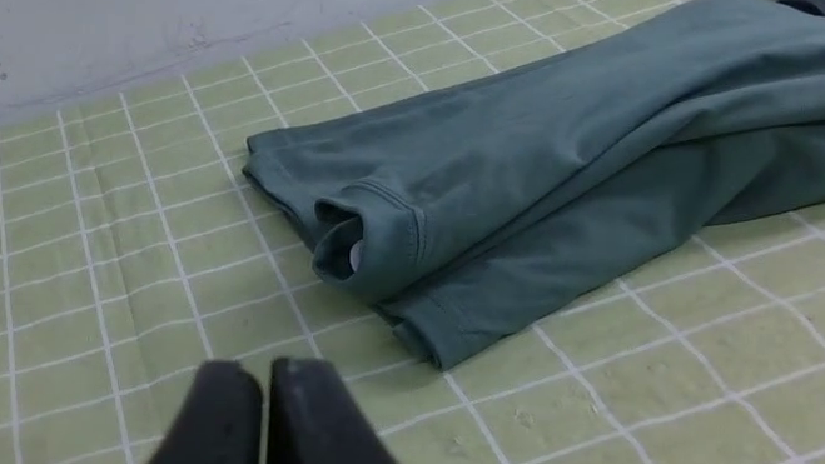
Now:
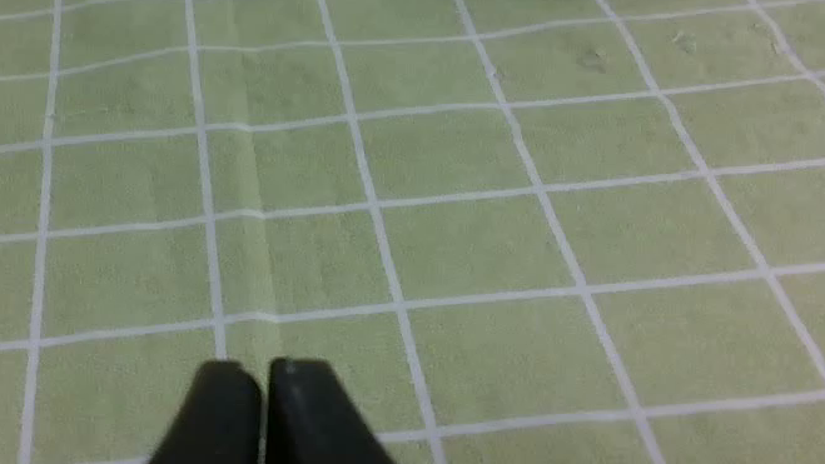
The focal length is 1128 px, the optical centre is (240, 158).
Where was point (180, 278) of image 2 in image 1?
out of view
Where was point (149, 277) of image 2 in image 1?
out of view
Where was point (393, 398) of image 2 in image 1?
out of view
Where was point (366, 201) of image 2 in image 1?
out of view
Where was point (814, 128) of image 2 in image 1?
out of view
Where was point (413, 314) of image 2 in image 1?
out of view
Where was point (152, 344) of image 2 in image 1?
out of view
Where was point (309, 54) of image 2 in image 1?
out of view
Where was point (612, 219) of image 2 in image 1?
out of view
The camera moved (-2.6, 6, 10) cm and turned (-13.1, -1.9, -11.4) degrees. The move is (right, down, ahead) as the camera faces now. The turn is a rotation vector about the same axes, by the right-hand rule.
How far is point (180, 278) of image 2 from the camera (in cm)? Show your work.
Match in image 1: out of view, so can't triangulate
Depth ≈ 30.3 cm
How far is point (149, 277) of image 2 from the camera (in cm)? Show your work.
Match in image 1: out of view, so can't triangulate
Depth ≈ 30.3 cm
